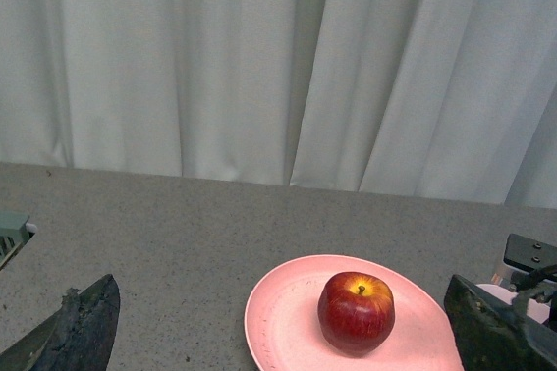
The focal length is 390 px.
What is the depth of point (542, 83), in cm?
59.8
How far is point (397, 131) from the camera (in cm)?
64.0
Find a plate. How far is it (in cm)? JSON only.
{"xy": [292, 368], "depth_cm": 39.4}
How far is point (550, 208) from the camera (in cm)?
71.2
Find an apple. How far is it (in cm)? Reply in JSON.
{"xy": [356, 311], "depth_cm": 37.4}
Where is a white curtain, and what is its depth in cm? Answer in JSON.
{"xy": [223, 72], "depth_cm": 62.5}
